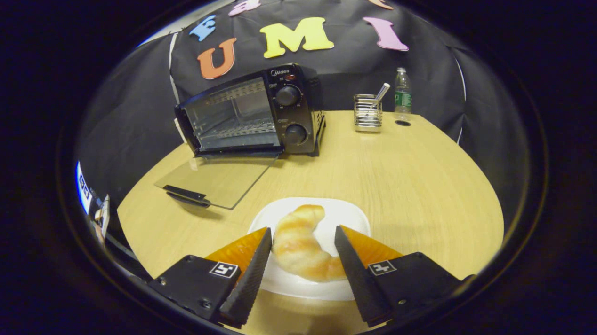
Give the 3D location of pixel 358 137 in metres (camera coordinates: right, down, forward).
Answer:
(0.151, -0.087, 0.355)

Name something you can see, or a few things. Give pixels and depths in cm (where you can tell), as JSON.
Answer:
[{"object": "bench", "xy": [412, 186], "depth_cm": 18.3}, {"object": "white plate", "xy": [349, 217], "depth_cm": 16.2}, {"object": "oven", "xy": [252, 116]}, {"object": "croissant", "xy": [299, 245], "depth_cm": 11.2}]

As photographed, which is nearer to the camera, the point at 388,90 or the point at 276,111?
the point at 276,111

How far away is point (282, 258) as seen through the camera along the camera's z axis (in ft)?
0.344

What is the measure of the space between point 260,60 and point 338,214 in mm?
845

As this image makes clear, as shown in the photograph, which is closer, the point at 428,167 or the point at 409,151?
the point at 428,167

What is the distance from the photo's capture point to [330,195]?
0.680 ft

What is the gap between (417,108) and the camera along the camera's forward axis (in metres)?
0.511

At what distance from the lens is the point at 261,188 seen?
245mm

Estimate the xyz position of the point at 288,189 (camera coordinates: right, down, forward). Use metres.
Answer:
(-0.016, 0.039, 0.234)

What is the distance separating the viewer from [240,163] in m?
0.325

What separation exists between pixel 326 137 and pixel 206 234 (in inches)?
13.97

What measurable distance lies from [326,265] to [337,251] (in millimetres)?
32

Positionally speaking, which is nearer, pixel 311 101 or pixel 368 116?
pixel 311 101

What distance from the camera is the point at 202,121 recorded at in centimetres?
34.5

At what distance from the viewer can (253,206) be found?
0.691 ft

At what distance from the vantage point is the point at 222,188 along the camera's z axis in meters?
0.257

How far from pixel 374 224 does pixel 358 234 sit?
0.167 ft
